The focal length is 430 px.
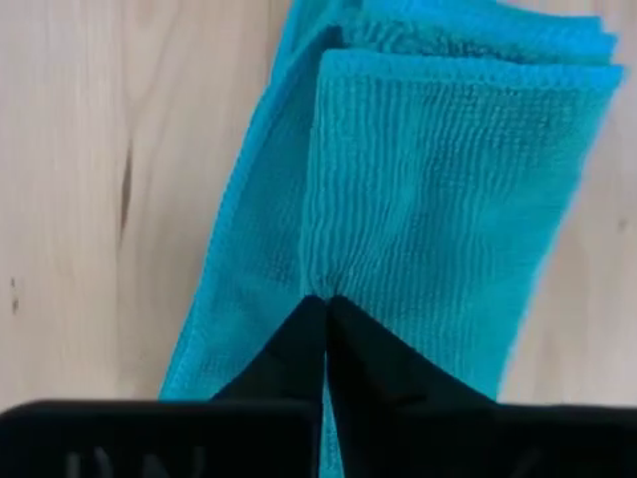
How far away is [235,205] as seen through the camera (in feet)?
0.41

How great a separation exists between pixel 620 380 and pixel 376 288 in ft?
0.30

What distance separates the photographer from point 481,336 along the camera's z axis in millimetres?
136

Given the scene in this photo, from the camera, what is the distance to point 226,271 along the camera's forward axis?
0.418ft

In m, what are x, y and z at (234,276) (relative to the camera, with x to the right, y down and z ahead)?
(-0.026, 0.011, 0.128)

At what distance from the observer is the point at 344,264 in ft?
0.39

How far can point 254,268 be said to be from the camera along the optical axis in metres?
0.13

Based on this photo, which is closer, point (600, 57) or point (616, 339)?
point (600, 57)

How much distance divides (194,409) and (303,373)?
3.3 cm

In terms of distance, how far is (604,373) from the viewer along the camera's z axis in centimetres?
14.7

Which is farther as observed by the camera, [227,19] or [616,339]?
[616,339]

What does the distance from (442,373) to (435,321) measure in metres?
0.07

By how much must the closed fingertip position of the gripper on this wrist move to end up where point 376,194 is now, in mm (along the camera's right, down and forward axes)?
(13, -32, 9)

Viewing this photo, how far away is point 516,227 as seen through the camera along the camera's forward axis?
0.13m

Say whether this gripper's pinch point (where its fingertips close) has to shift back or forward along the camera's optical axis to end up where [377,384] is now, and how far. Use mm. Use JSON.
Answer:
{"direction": "back", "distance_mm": 42}

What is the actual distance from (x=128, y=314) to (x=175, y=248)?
0.03m

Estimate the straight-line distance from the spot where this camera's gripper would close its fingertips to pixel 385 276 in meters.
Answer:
0.02

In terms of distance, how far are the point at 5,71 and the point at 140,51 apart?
41 mm

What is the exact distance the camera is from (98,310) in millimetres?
134

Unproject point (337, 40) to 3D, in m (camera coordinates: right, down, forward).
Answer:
(0.005, -0.053, 0.115)

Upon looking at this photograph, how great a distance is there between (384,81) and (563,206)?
6.8cm

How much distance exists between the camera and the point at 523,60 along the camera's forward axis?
0.387ft

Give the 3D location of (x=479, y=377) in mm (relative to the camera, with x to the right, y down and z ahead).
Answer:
(51, 44, 139)

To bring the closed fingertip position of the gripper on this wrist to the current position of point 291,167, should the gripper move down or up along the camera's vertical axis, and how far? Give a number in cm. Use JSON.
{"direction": "up", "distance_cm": 4.1}
